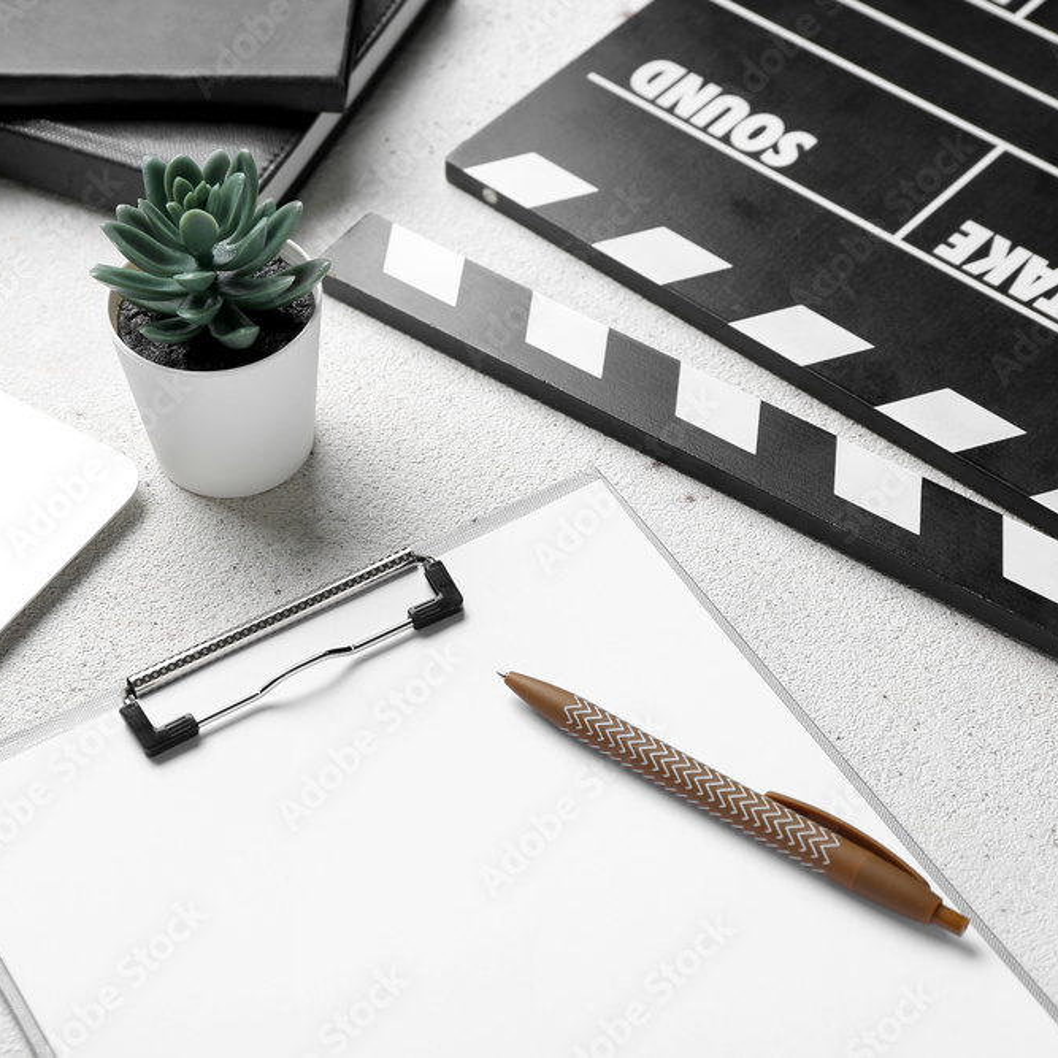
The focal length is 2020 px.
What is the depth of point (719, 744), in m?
0.53
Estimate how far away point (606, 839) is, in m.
0.51
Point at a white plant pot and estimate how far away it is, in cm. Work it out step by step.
Position in the image: (230, 411)
Opposite edges: (145, 427), (313, 395)
Apparent size = √((313 − 145)² + (427 − 395)²) = 171 px
Real size ≈ 4.7 cm
Distance from the camera = focal length × real size / apparent size = 2020 × 4.7 / 171 = 55.5 cm
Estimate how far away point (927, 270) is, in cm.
63.0
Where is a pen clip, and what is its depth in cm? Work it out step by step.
Position in the image: (843, 830)
Opposite edges: (768, 792), (925, 879)
Apparent size = √((925 − 768)² + (879 − 792)²) = 179 px
Real size ≈ 4.5 cm
Distance from the camera = focal length × real size / apparent size = 2020 × 4.5 / 179 = 50.8 cm
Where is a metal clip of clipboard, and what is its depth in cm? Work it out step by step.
Position in the image: (278, 621)
Opposite edges: (126, 719), (446, 570)
Apparent size = √((446 − 126)² + (719 − 570)²) = 353 px
Real size ≈ 9.5 cm
Distance from the camera = focal length × real size / apparent size = 2020 × 9.5 / 353 = 54.4 cm
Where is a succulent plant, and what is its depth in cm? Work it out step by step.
Position in the image: (207, 249)
Opposite edges: (108, 221), (308, 291)
Apparent size = √((308 − 108)² + (291 − 221)²) = 212 px
Real size ≈ 5.5 cm
Distance from the camera = focal length × real size / apparent size = 2020 × 5.5 / 212 = 52.4 cm
